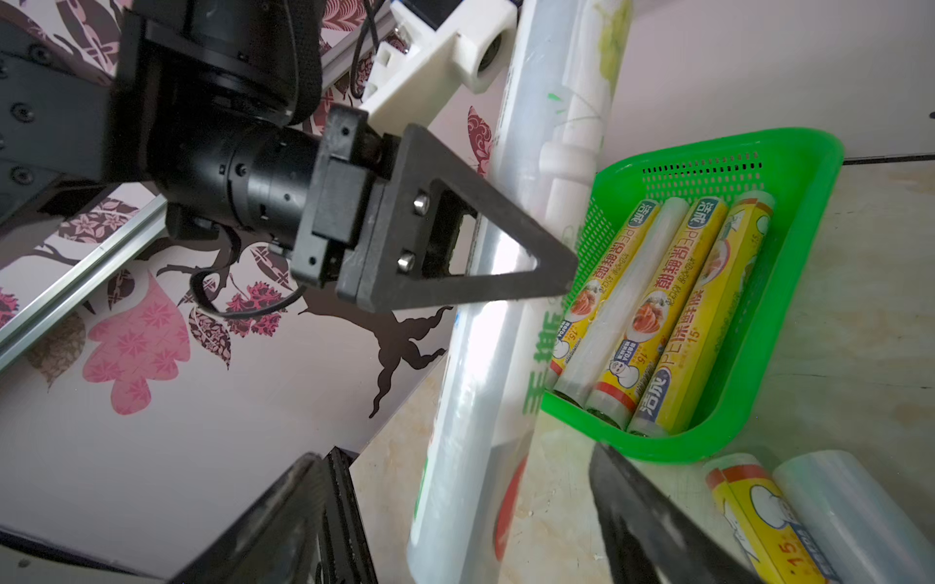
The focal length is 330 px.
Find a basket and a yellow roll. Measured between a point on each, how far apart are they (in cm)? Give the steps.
Basket: pixel (790, 253), depth ≈ 26.6 cm
Yellow roll: pixel (758, 520), depth ≈ 21.7 cm
Offset across the image ≈ 18.4 cm
Depth offset = 26.6 - 21.7 = 4.9 cm
Distance = √(offset across the image² + depth offset²) = √(18.4² + 4.9²) = 19.0 cm
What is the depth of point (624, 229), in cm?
46.9
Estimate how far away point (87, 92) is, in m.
0.124
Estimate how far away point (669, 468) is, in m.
0.296
